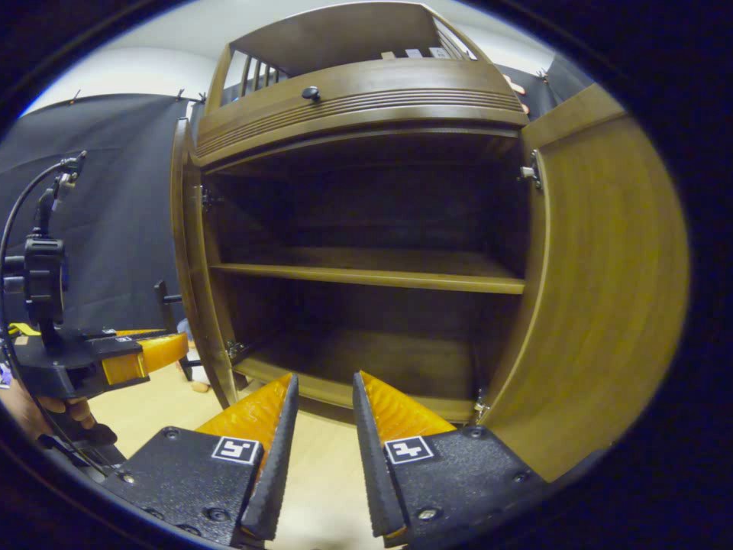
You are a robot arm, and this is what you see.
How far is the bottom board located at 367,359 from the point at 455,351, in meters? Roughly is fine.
0.25
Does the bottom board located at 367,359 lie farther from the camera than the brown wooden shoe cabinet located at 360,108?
yes
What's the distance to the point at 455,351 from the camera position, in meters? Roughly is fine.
0.63
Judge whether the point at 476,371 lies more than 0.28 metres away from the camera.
yes
